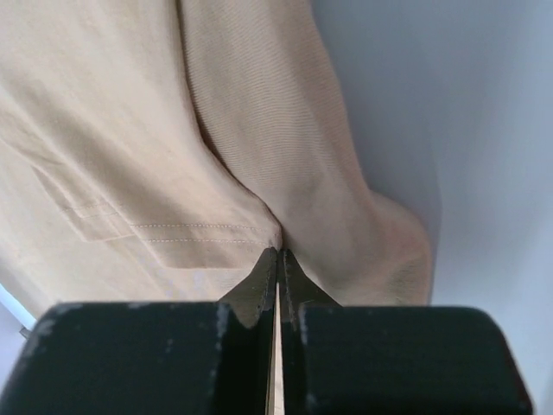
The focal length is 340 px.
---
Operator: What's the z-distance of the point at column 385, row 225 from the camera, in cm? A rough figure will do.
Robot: 12 cm
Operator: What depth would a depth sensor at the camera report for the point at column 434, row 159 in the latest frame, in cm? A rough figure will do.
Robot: 10 cm
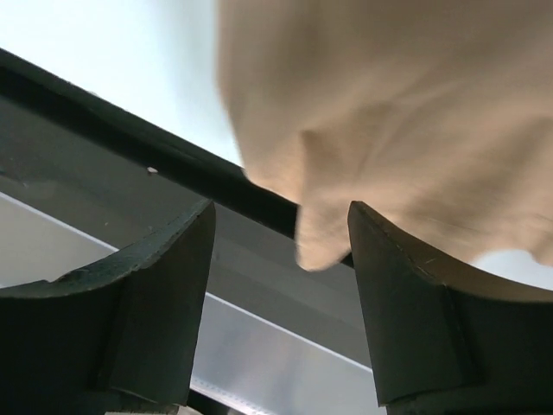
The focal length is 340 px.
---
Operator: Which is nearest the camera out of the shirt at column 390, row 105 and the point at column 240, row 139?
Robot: the shirt at column 390, row 105
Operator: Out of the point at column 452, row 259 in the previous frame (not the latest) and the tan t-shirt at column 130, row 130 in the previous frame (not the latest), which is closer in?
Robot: the point at column 452, row 259 in the previous frame (not the latest)
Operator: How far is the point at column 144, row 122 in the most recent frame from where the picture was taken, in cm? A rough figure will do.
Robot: 17 cm
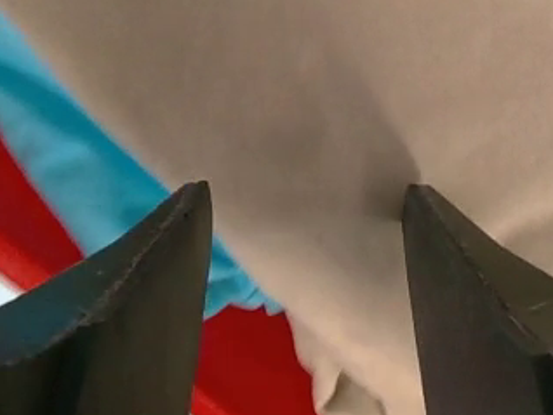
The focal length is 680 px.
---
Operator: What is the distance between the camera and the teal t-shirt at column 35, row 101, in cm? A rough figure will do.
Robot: 23 cm
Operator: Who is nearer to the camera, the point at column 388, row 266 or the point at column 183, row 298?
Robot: the point at column 183, row 298
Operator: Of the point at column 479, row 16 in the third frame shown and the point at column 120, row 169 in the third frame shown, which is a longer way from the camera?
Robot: the point at column 120, row 169 in the third frame shown
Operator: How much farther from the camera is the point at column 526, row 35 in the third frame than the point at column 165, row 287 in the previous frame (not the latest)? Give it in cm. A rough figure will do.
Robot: 7 cm
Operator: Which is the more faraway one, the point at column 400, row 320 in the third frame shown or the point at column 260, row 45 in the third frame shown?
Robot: the point at column 400, row 320 in the third frame shown
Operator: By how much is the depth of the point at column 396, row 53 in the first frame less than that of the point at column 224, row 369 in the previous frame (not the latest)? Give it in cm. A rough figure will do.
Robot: 24 cm
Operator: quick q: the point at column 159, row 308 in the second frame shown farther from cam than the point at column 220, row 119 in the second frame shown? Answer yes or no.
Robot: no
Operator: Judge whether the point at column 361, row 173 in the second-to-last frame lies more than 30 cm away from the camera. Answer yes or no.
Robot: no
